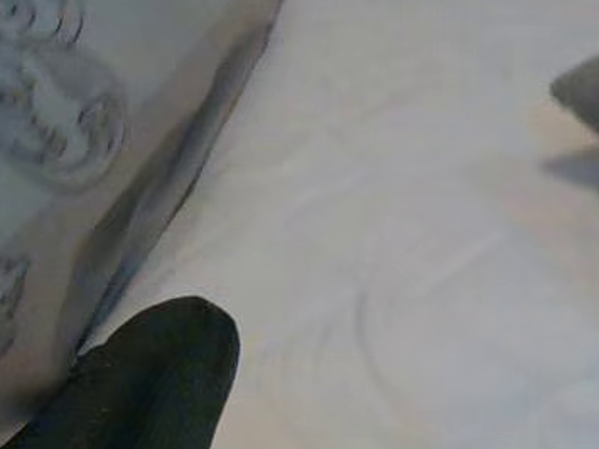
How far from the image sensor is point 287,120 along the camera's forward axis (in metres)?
0.59

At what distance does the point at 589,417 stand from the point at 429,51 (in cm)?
45.3

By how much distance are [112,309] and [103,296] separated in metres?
0.01

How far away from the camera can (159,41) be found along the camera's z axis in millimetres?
487

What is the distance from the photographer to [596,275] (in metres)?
0.37

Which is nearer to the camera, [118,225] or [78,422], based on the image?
[78,422]

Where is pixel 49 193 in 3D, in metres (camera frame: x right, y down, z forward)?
(-0.123, -0.015, 0.366)

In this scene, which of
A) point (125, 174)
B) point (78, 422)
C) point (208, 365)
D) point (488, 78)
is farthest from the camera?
point (488, 78)

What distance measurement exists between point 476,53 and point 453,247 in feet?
1.01

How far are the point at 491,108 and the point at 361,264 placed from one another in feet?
0.70

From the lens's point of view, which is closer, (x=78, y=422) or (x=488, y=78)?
(x=78, y=422)

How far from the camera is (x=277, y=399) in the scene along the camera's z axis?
341 mm

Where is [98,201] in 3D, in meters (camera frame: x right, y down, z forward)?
(-0.110, -0.012, 0.405)

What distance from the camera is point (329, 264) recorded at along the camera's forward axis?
42.1 centimetres

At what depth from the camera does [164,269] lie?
0.45m

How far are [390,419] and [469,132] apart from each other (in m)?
0.28

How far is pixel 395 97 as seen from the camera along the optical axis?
598mm

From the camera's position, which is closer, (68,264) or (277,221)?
(68,264)

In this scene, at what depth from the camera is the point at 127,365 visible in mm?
81

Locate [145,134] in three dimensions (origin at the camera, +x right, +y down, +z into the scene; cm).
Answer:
(-9.5, -5.6, 45.6)

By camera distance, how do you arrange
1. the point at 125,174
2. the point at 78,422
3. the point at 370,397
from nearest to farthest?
the point at 78,422 < the point at 370,397 < the point at 125,174

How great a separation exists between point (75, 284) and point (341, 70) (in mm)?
363

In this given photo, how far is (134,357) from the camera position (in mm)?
84
